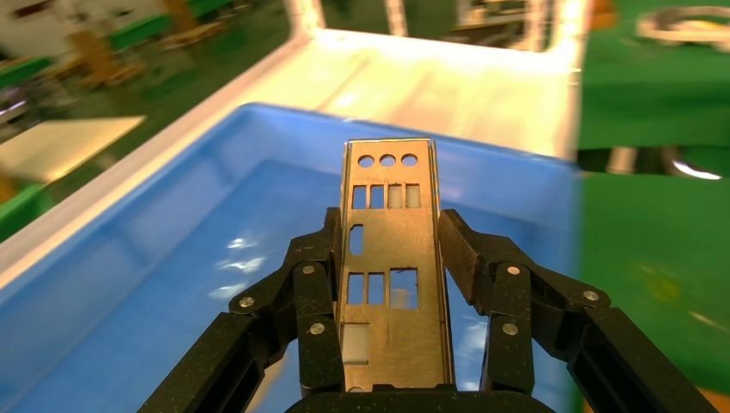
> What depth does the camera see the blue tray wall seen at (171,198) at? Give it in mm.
372 mm
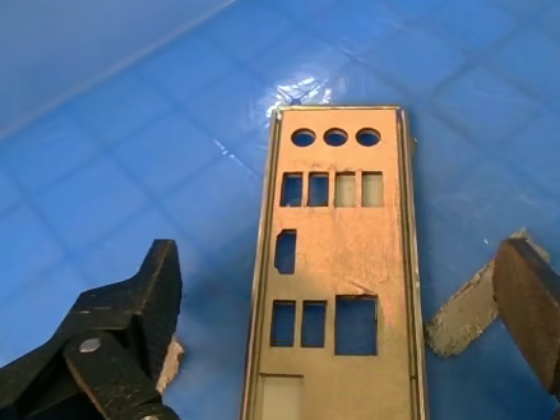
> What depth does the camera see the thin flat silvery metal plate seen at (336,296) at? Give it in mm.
181 mm
